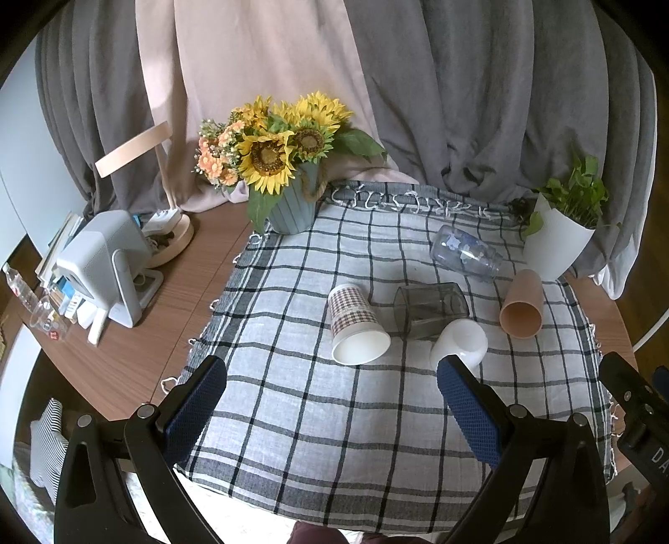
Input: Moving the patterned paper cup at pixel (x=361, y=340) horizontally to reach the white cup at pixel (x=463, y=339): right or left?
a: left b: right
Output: b
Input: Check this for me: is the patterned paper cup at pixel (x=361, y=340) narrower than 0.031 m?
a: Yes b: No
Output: b
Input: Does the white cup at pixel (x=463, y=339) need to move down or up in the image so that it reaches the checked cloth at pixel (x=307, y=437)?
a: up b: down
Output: b
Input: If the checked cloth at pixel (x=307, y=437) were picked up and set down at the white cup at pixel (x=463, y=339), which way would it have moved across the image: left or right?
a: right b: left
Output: a
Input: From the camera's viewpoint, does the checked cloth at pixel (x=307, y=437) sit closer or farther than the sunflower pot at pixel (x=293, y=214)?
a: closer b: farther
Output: a
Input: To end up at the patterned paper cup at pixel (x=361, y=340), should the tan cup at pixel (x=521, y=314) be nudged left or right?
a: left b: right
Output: a
